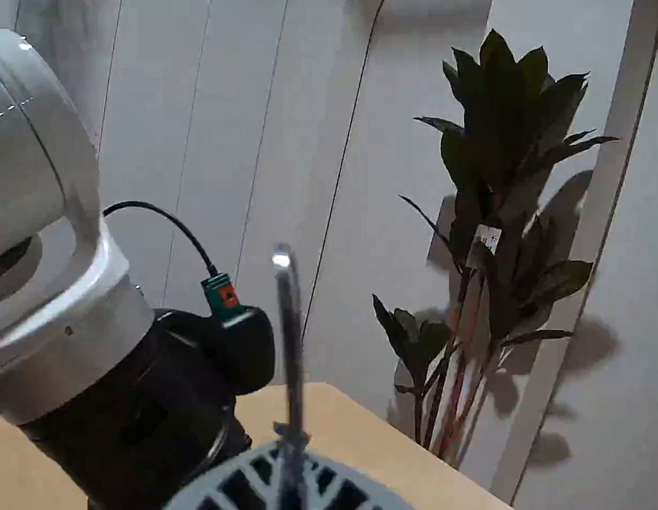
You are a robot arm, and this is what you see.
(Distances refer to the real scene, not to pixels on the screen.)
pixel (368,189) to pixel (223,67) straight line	91.6 cm
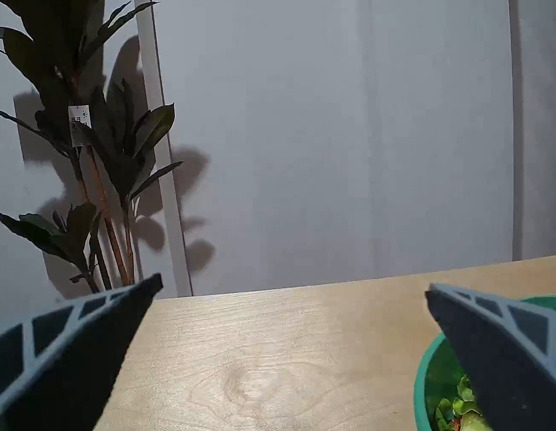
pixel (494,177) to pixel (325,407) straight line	138.0 cm
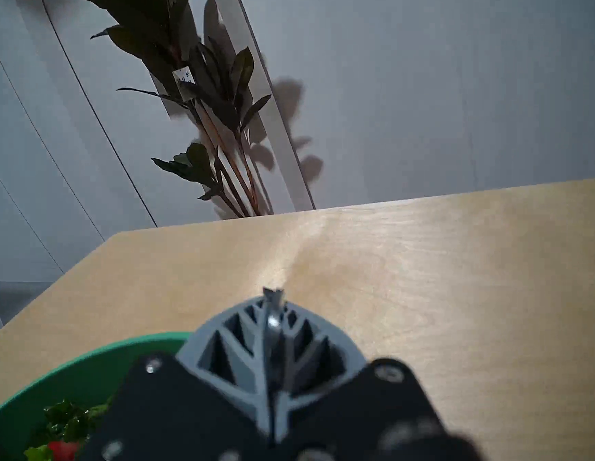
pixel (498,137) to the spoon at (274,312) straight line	132.2 cm
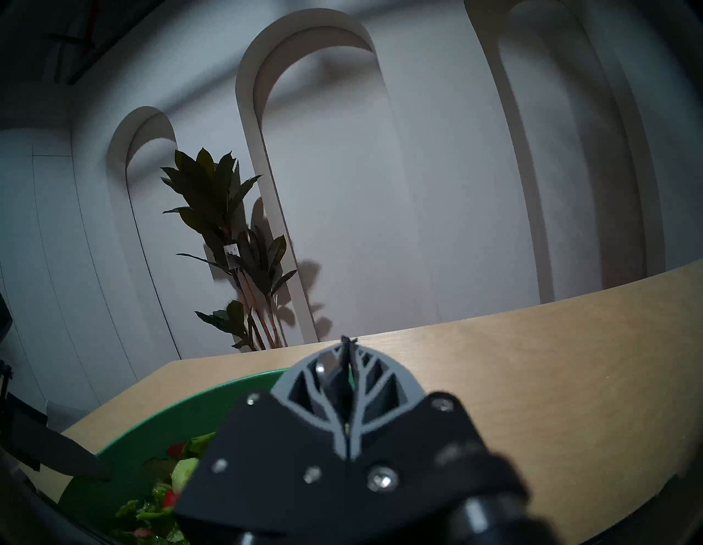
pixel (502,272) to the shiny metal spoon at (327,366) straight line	139.1 cm
